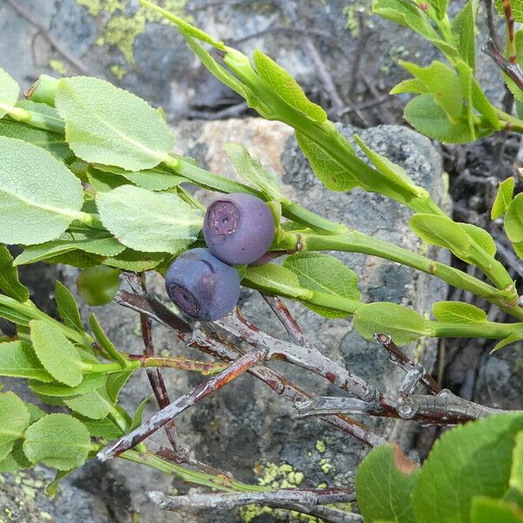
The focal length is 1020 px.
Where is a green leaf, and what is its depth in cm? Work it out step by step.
Position in the image: (112, 125)
Endpoints: (57, 92), (166, 156)
Size in pixels = sqrt((166 - 57)^2 + (156 - 92)^2) = 126 px
Actual size ≈ 1.3 cm
Depth = focal length * actual size / size in pixels = 1020 * 1.3 / 126 = 10.5 cm
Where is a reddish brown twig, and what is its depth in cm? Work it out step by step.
Position in the image: (182, 404)
Endpoints: (98, 458), (266, 350)
Size in pixels = sqrt((266 - 98)^2 + (458 - 350)^2) = 200 px
Actual size ≈ 2.1 cm
Depth = focal length * actual size / size in pixels = 1020 * 2.1 / 200 = 10.7 cm
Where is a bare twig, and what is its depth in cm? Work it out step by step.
Position in the image: (268, 500)
Endpoints: (149, 499), (353, 500)
Size in pixels = sqrt((353 - 149)^2 + (500 - 499)^2) = 204 px
Actual size ≈ 2.6 cm
Depth = focal length * actual size / size in pixels = 1020 * 2.6 / 204 = 13.0 cm
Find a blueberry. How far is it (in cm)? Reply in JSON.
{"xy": [202, 285], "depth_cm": 10.2}
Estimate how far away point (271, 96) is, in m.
0.107
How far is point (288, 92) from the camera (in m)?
0.103
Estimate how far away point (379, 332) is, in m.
0.120
